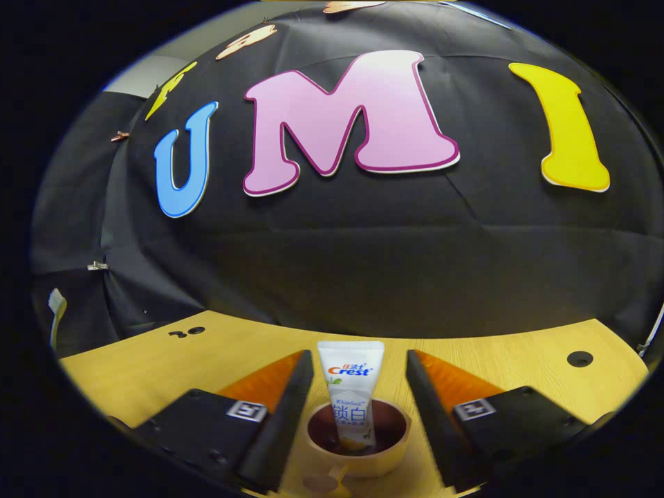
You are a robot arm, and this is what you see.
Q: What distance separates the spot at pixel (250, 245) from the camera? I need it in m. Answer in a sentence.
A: The z-distance from the camera to the spot at pixel (250, 245) is 0.427 metres.
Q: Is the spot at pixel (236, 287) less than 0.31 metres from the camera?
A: Nope.
